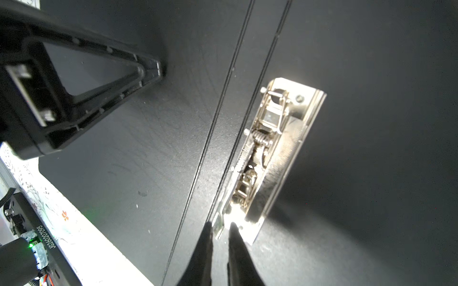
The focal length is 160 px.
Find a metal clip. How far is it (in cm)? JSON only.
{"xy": [291, 102], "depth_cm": 8.9}
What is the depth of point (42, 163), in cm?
22.8
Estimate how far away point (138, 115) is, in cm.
14.0
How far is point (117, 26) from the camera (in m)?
0.14
